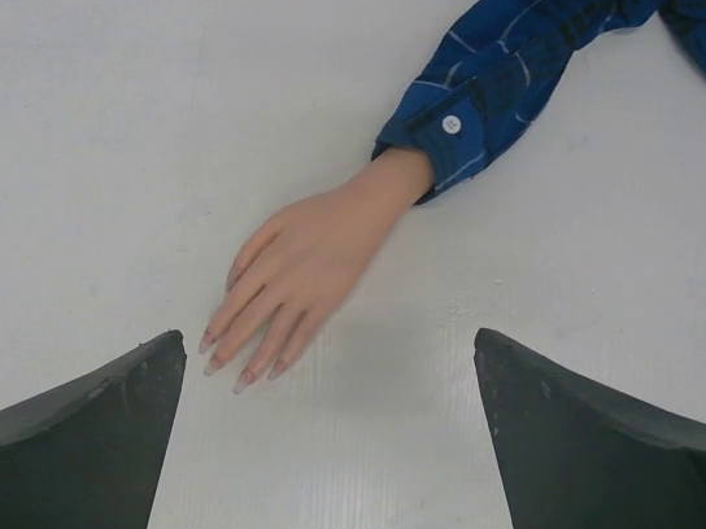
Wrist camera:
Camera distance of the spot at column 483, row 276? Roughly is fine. 39 centimetres
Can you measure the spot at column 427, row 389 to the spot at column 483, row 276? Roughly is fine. 10 centimetres
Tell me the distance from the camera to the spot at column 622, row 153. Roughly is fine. 39 centimetres
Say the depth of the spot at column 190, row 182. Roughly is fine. 41 centimetres
